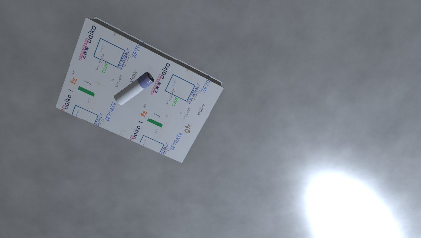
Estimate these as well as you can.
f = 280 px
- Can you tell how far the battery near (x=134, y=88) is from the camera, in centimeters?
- 32.7 centimeters.
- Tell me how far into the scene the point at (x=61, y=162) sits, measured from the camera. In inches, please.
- 16.2 inches.
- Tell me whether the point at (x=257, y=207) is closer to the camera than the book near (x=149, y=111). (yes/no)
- No.
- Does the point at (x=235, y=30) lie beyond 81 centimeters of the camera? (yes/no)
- No.
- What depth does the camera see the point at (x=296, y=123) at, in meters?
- 0.393 meters.
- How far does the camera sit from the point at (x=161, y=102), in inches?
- 13.7 inches.
